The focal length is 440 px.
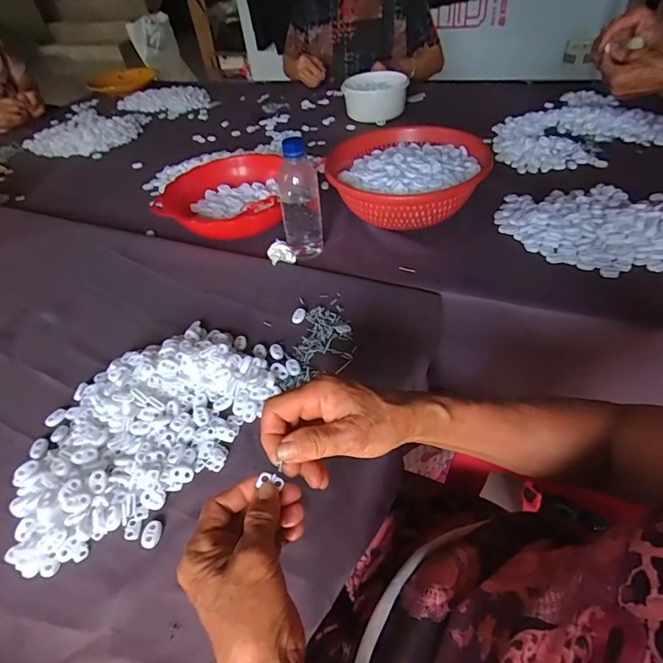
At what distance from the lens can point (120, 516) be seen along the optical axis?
15.73 inches

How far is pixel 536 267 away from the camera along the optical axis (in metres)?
0.627

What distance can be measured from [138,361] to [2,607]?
0.247 metres

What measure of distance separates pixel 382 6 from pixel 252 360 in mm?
1293

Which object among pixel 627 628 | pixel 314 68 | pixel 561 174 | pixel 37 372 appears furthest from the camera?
pixel 314 68

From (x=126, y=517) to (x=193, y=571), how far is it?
178 millimetres

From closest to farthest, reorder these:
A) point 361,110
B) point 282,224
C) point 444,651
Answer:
point 444,651 < point 282,224 < point 361,110

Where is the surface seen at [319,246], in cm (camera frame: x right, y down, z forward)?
(-2.0, -13.9, 72.5)

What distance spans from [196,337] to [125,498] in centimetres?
20.9

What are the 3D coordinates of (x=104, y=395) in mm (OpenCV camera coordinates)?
(-251, 71, 487)

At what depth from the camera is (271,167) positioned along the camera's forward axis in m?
0.826

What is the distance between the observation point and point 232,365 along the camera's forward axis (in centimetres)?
50.4

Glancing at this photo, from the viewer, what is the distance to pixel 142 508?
0.405m

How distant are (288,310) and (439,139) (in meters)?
0.448

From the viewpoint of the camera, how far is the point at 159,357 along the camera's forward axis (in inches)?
20.10

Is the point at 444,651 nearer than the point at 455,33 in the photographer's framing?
Yes

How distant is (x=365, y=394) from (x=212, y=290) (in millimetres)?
387

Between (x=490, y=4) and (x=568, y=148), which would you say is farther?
(x=490, y=4)

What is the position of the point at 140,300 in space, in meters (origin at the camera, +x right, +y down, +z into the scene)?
(-0.280, -0.045, 0.645)

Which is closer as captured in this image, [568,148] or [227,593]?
[227,593]

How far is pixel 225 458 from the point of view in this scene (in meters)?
0.438

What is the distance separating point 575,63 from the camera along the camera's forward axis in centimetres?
225.2

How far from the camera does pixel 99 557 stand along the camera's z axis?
37.9 cm
